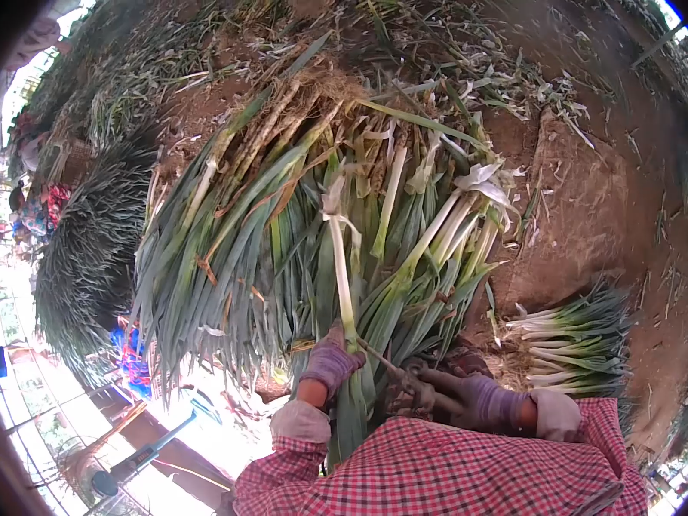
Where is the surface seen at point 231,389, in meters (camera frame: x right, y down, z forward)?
(-0.684, 0.776, 1.337)

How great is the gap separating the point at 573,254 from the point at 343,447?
157.2cm

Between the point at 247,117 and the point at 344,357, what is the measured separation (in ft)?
1.854

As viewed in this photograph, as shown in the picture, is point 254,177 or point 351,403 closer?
point 351,403

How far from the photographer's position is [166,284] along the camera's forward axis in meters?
0.588

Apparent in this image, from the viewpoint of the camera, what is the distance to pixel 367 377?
438 mm

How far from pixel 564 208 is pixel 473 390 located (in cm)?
143.5

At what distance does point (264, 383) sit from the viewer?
4.303 feet

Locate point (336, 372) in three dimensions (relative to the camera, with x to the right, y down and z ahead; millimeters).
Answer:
(-12, 167, 360)

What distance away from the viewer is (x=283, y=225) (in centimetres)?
65.8

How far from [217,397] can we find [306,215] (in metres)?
1.357

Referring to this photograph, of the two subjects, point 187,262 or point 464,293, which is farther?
point 464,293

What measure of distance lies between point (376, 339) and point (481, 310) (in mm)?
885

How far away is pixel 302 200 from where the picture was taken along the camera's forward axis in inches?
26.58

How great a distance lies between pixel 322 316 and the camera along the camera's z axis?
622 mm

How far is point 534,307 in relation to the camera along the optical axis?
1.094 m

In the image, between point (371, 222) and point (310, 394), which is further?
point (371, 222)

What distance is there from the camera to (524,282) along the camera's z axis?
1129 millimetres

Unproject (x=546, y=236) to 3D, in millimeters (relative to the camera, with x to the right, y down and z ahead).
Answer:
(1096, -128, 1125)

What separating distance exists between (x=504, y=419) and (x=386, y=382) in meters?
0.306

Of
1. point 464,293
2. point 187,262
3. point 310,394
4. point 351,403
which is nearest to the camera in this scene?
point 310,394

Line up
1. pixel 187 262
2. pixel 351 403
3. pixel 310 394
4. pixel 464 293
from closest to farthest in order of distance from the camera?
1. pixel 310 394
2. pixel 351 403
3. pixel 187 262
4. pixel 464 293

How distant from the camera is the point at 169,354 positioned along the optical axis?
0.611 meters
